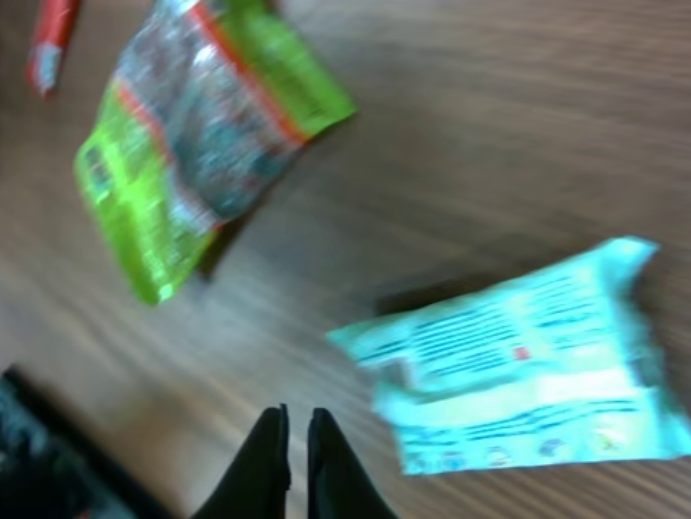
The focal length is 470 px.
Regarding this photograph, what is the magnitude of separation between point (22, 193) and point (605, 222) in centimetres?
44.0

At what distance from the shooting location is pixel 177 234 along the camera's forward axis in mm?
268

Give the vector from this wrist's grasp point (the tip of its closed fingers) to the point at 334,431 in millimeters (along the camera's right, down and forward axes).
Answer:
(8, -5, -14)

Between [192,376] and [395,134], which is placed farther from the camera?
[192,376]

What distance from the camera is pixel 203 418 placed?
31.7 centimetres

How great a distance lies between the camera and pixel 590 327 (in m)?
0.167

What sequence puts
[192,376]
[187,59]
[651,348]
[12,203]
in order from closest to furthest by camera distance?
[651,348], [187,59], [192,376], [12,203]

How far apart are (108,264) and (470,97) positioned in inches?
11.12

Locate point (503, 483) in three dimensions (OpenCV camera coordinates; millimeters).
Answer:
(72, 104, 223)

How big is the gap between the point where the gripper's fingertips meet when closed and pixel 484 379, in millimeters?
112

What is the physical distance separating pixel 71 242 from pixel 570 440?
368 mm

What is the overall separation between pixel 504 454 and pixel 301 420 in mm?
126

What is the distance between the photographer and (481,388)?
0.613ft

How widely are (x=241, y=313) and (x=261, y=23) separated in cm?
16.4

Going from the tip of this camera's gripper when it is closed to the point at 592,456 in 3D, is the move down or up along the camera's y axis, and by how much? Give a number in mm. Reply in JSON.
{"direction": "down", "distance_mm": 36}

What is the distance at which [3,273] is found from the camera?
1.406ft

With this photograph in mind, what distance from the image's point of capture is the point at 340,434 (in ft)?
0.262

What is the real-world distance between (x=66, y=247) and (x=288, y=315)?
0.744 ft

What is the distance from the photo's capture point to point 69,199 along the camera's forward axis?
0.355 m

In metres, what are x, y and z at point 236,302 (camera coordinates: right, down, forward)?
(-0.068, 0.026, 0.285)

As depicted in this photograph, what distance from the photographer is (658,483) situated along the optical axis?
194 mm

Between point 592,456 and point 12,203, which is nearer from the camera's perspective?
point 592,456

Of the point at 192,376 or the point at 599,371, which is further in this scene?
the point at 192,376

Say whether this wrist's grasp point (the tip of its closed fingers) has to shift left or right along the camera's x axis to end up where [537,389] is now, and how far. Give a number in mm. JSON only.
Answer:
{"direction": "right", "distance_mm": 80}

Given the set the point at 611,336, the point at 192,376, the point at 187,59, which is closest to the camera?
the point at 611,336

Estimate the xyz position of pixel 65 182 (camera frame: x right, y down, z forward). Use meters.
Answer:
(-0.226, -0.062, 0.354)

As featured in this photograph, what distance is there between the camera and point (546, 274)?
0.172m
